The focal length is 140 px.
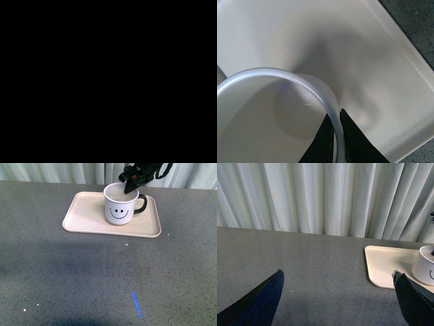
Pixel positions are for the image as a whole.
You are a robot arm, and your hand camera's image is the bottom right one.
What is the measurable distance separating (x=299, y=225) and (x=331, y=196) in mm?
223

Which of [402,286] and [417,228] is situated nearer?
[402,286]

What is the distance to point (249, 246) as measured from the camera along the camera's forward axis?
589mm

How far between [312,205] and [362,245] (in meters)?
0.294

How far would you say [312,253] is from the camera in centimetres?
55.3

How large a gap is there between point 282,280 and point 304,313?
0.264 m

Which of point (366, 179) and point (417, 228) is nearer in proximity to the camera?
point (366, 179)

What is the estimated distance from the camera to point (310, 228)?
69.0 centimetres

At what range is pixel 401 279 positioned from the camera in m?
0.089

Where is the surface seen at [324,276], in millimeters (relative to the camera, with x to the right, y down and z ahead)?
(-1, 96, 439)

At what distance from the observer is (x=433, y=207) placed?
55.6cm

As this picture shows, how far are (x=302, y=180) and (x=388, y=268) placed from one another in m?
0.473

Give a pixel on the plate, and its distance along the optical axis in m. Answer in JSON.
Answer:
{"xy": [383, 265], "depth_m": 0.493}

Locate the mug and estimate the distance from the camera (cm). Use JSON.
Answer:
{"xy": [424, 270], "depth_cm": 37.9}

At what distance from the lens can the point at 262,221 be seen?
716 millimetres

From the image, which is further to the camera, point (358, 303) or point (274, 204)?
point (274, 204)

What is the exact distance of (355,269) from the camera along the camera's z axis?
47.1cm

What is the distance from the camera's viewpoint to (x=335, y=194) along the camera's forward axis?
1.862ft

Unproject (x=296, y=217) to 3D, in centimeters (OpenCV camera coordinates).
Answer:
(-14.5, -14.7, 67.8)
